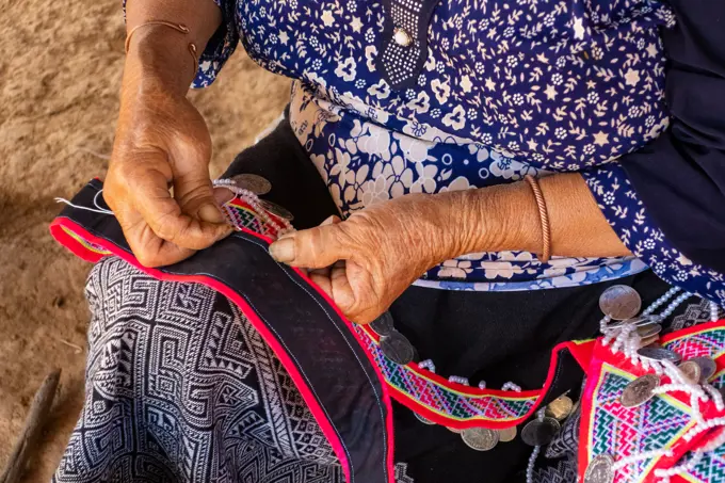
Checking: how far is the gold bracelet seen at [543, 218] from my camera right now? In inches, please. 30.2 in
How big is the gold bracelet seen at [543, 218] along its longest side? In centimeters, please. 6.3 cm
